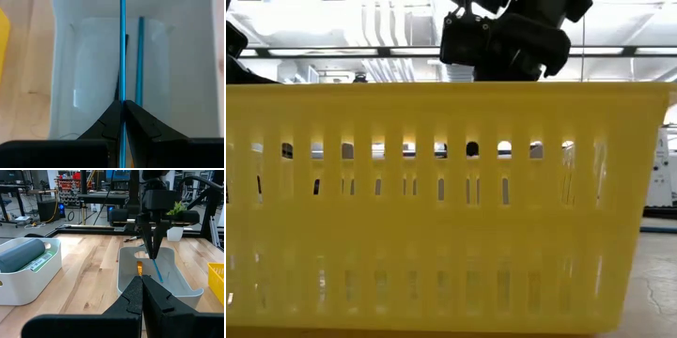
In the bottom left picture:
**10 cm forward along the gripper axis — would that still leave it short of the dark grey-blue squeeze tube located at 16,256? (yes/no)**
yes

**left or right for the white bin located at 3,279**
left

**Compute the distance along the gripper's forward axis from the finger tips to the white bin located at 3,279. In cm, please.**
14.7 cm

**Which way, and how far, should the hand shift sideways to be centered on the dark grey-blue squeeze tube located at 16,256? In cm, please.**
25.9 cm left

